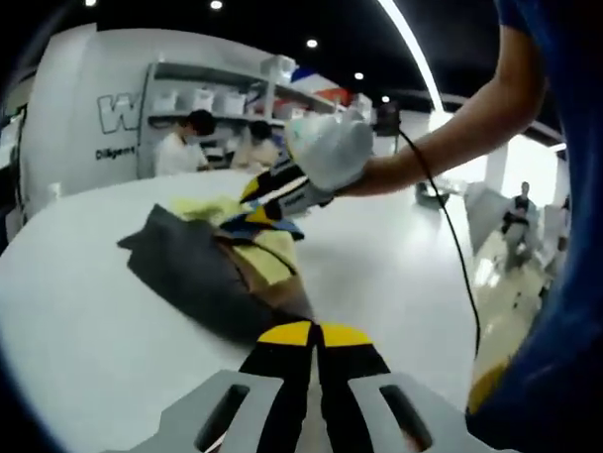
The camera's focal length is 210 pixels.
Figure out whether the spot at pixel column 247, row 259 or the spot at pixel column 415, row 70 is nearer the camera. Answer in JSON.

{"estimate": "spot at pixel column 247, row 259"}

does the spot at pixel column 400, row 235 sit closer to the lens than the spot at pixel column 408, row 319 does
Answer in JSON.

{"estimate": false}

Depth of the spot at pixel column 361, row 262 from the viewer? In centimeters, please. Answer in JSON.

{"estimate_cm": 29.1}

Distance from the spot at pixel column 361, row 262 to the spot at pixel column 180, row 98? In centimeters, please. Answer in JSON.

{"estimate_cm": 263.5}

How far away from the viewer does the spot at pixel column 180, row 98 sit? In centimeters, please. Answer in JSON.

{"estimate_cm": 181.2}

